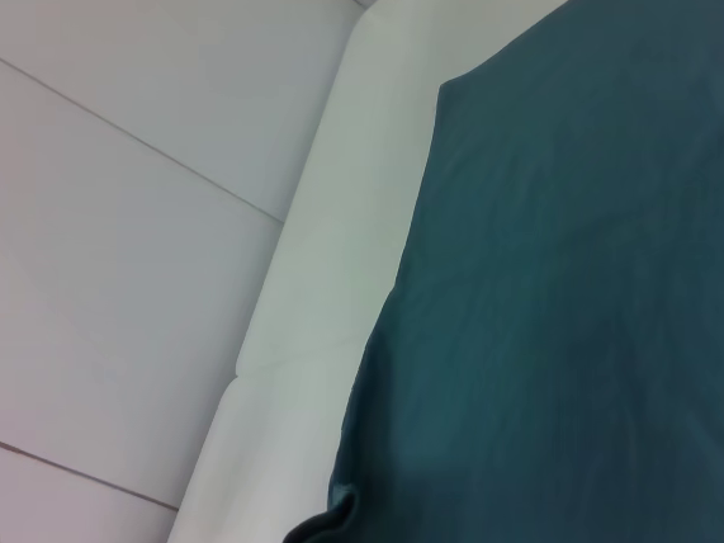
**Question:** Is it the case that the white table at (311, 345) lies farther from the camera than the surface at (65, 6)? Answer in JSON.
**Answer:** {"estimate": false}

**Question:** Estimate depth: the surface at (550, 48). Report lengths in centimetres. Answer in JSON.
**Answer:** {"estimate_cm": 64}

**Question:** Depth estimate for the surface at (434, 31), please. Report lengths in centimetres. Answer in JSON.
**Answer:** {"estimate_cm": 89}

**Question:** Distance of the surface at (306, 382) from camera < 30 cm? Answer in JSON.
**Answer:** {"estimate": false}

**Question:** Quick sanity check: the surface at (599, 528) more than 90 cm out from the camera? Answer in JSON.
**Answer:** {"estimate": false}

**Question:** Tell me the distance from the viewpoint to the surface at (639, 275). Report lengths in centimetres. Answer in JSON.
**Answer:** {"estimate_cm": 44}

